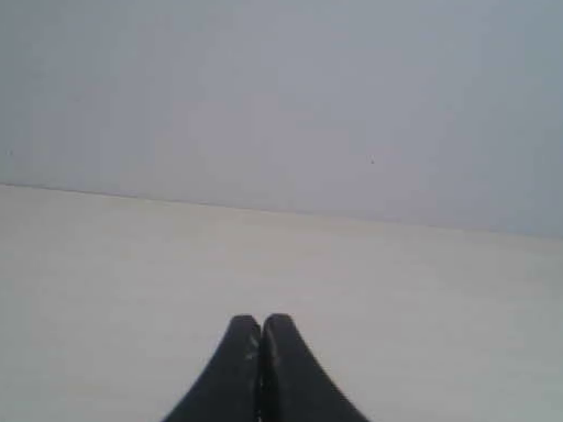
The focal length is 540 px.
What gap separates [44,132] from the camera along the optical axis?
680mm

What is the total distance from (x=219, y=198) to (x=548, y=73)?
0.41m

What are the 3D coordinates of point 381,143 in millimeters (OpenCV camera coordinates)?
(122, -83, 669)

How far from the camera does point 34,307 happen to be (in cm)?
47.6

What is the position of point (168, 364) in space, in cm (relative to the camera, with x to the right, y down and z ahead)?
(-8.9, 12.2, 42.9)

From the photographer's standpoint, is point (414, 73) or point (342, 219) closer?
point (414, 73)

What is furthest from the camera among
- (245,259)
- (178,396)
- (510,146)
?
(510,146)

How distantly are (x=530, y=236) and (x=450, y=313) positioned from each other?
0.819ft

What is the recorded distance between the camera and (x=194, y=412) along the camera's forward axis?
0.259 feet

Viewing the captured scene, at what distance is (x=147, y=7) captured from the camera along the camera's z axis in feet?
2.01

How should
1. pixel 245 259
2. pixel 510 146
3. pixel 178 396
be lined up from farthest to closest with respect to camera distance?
pixel 510 146 > pixel 245 259 > pixel 178 396

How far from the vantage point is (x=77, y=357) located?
42.5cm

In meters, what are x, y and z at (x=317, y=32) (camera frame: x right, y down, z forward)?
(0.040, -0.203, 0.617)

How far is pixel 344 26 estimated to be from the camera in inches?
24.11

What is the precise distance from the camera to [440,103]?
646 millimetres

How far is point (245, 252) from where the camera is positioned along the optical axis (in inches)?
23.77

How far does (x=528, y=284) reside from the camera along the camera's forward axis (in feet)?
2.00

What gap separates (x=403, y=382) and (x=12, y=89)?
56.0 cm

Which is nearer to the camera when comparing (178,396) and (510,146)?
(178,396)

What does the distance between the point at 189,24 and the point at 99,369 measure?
39.4 centimetres

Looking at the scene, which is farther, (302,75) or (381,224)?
(381,224)

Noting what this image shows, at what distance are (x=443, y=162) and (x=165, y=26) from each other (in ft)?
1.22

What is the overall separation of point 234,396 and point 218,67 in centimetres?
59.2
